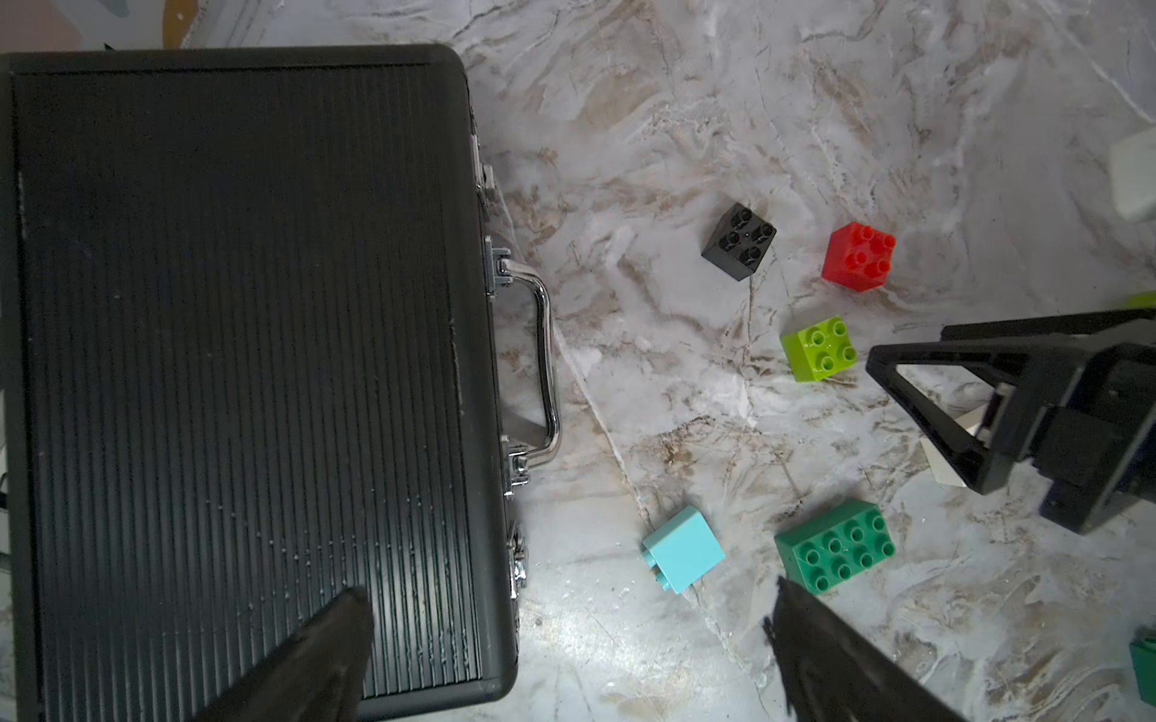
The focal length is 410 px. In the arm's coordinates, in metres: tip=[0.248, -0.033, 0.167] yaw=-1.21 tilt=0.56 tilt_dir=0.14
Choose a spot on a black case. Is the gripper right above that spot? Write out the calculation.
Black case: at (250, 379)
Spot straight below the gripper: (535, 482)
Error right in the picture ≈ -0.130 m
Error up in the picture ≈ 0.055 m
Picture right, in the arm's axes = (cos(yaw), sin(yaw)) = (cos(-1.21), sin(-1.21)) = (0.353, -0.936)
Picture up, in the arm's axes = (-sin(yaw), cos(yaw)) = (0.936, 0.353)
Move = error right × picture right + error up × picture up = -0.130 × (0.353, -0.936) + 0.055 × (0.936, 0.353) = (0.006, 0.141) m
New position = tip + move = (0.248, -0.033) + (0.006, 0.141) = (0.254, 0.108) m
Length of the move = √(0.006² + 0.141²) = 0.141 m
Lined up (within 0.02 m)? 0.141 ≥ 0.02, so no
